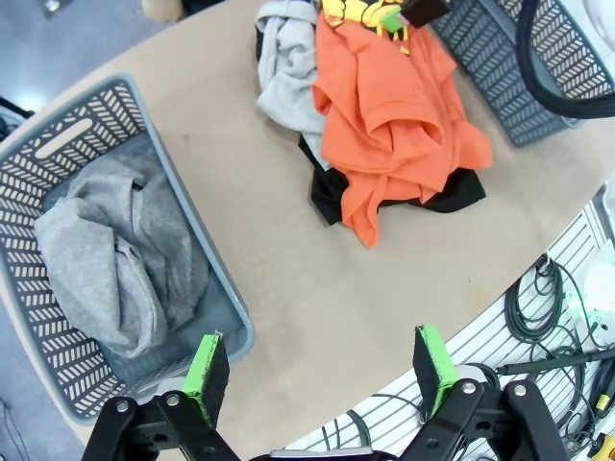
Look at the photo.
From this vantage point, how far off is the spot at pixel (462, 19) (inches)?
The camera is 16.2 inches from the spot at pixel (462, 19).
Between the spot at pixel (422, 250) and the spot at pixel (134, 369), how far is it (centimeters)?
I'd say 40.3 centimeters.
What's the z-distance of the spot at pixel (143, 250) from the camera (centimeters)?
Maybe 34.8 centimeters.
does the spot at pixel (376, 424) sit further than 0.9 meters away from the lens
No
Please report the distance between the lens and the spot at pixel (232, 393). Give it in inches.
Maybe 15.5 inches.
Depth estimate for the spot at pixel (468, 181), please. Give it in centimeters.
About 44.2 centimeters.
